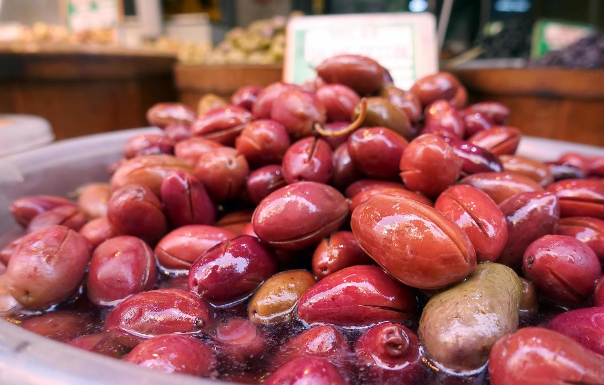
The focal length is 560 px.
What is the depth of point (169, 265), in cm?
16.5
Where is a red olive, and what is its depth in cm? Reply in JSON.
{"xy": [413, 242], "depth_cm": 13.1}
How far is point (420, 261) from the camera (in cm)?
13.0
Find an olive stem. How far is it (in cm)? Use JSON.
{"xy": [349, 126], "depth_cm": 18.1}
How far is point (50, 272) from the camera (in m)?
0.150
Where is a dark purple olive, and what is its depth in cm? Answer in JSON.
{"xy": [356, 299], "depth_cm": 13.5}
